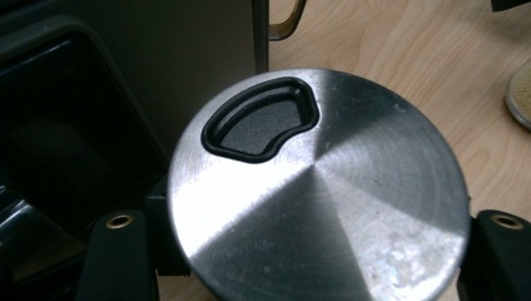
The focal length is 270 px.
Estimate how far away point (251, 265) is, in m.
0.062
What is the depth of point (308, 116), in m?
0.081
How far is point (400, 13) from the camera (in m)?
0.266
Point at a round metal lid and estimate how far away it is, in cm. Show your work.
Position in the image: (319, 188)
Edge pixels: (168, 184), (465, 184)
Apparent span = 465 - 168 = 297 px
True span ≈ 7.7 cm
Distance = focal length * true span / apparent span = 270 * 7.7 / 297 = 7.0 cm
